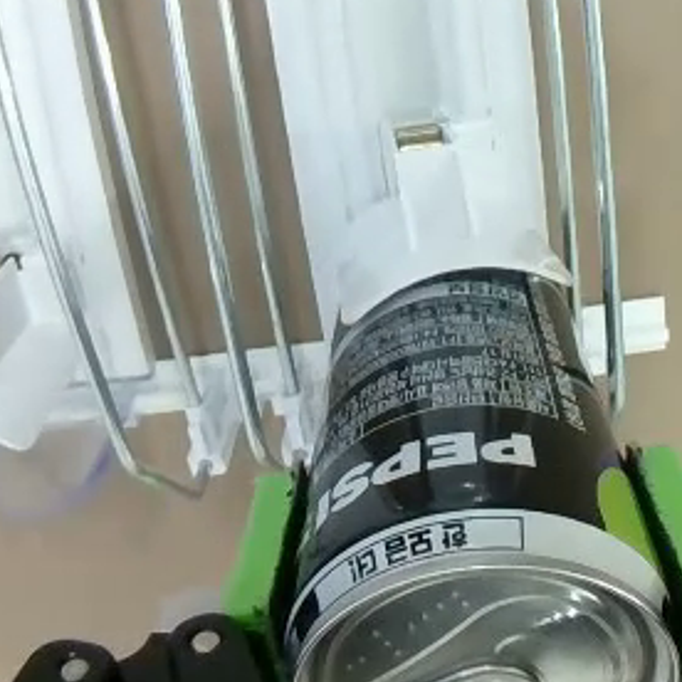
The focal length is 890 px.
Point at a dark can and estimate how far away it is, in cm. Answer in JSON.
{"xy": [478, 643], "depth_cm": 10.5}
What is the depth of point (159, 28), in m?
0.217
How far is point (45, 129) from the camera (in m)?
0.220
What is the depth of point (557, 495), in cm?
11.4
